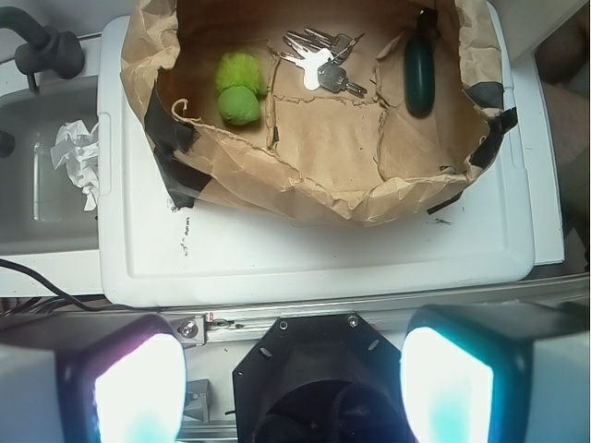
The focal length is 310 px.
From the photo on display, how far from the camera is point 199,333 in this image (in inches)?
11.01

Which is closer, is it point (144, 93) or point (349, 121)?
point (144, 93)

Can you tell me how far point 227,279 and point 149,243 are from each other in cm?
8.3

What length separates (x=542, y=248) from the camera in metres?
0.280

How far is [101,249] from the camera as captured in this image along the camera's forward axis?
0.286m

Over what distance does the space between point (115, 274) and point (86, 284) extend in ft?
0.118

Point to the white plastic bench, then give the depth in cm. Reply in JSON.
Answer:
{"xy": [323, 258], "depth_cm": 28.5}

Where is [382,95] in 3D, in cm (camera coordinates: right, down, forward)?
(9.8, -12.6, 28.9)

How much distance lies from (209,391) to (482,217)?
308mm

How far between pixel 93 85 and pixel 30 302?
0.233 meters

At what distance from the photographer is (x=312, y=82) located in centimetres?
29.3

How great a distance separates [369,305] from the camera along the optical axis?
11.11 inches

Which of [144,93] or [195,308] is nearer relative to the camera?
[144,93]

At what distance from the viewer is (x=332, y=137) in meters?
0.291

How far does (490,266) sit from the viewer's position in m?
0.279

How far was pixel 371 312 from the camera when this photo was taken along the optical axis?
28.1cm

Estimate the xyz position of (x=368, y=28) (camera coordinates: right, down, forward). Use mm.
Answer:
(87, -195, 289)
